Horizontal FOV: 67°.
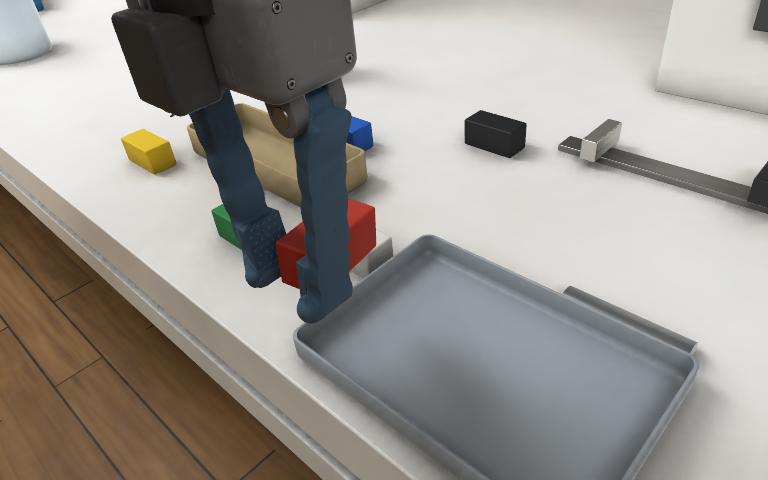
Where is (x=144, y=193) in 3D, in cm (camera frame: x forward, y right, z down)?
(61.2, -25.5, -4.9)

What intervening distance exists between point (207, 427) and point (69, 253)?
104.7 centimetres

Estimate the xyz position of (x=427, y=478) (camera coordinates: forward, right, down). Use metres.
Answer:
(0.327, 0.025, 0.136)

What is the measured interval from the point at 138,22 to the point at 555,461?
0.299 metres

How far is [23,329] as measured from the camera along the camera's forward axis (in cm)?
178.5

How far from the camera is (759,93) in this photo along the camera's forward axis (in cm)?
62.2

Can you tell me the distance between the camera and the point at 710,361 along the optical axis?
1.229 feet

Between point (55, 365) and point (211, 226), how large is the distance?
4.585 ft

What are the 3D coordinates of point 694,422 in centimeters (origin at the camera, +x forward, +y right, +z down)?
(34.0, 18.4, 10.8)

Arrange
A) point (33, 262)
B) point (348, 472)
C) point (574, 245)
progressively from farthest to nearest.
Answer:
point (33, 262) > point (574, 245) > point (348, 472)

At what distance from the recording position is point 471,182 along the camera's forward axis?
572 mm

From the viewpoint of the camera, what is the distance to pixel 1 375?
5.374ft

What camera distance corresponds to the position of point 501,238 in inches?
19.55

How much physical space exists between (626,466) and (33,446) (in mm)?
1555

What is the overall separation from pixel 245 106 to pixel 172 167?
113 millimetres

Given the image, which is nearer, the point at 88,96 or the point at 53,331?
the point at 88,96

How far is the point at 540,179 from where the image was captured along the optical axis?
56.6cm

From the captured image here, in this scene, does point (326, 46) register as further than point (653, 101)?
No

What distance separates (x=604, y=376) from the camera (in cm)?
36.9

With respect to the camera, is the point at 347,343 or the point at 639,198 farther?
the point at 639,198

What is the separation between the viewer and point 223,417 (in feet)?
4.774

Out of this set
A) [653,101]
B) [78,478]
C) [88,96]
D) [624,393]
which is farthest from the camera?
[78,478]

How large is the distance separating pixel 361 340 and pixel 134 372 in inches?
55.21
